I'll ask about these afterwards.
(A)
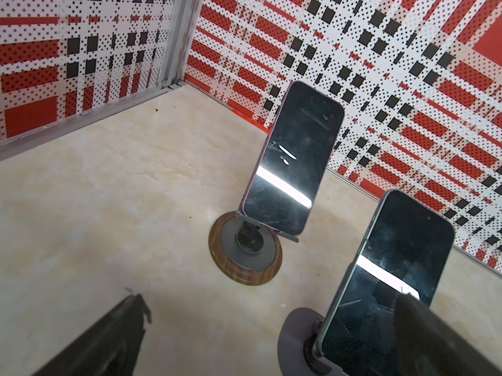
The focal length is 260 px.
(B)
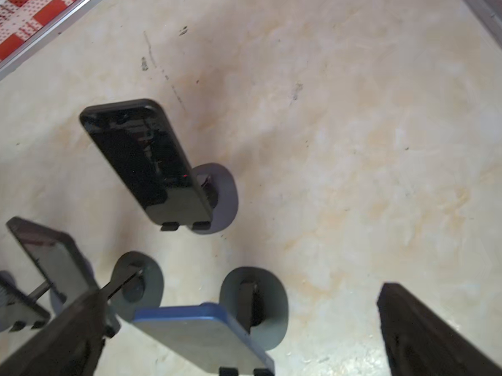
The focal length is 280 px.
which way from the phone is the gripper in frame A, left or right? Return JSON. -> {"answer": "left"}
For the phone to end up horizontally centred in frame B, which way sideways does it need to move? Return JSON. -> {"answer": "right"}
